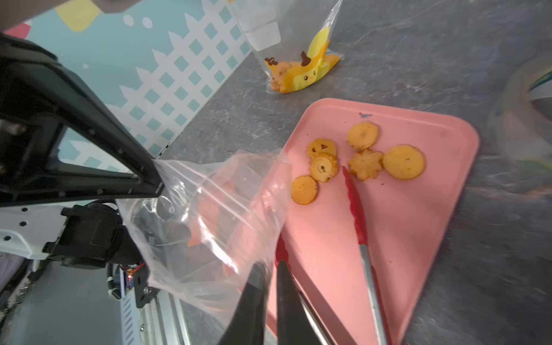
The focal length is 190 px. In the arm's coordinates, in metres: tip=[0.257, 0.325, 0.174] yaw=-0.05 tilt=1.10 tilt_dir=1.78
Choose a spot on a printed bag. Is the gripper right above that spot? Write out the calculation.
Printed bag: pixel (301, 72)
Spot straight below the gripper: (335, 291)
Gap right in the image: about -0.001 m
Gap up in the image: about 0.324 m
Image right, in the arm's axes = (cos(yaw), sin(yaw)) = (cos(-0.05), sin(-0.05)) = (0.999, -0.050)
Image up, in the arm's axes = (-sin(yaw), cos(yaw)) = (0.050, 0.999)
Move = gap right * image right + gap up * image up = -0.001 * (0.999, -0.050) + 0.324 * (0.050, 0.999) = (0.015, 0.324) m
New position = tip + move = (0.257, 0.325) + (0.015, 0.324) = (0.272, 0.649) m
Length of the move = sqrt(0.015^2 + 0.324^2) = 0.324 m
Lined up (within 0.02 m)? 0.324 >= 0.02, so no
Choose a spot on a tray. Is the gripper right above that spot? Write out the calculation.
Tray: pixel (418, 224)
Spot straight below the gripper: (335, 291)
Gap right in the image: about 0.096 m
Gap up in the image: about 0.056 m
Image right, in the arm's axes = (cos(yaw), sin(yaw)) = (cos(-0.05), sin(-0.05)) = (0.999, -0.050)
Image up, in the arm's axes = (-sin(yaw), cos(yaw)) = (0.050, 0.999)
Move = gap right * image right + gap up * image up = 0.096 * (0.999, -0.050) + 0.056 * (0.050, 0.999) = (0.099, 0.051) m
New position = tip + move = (0.257, 0.325) + (0.099, 0.051) = (0.356, 0.376) m
Length of the move = sqrt(0.099^2 + 0.051^2) = 0.111 m
Lined up (within 0.02 m)? 0.111 >= 0.02, so no
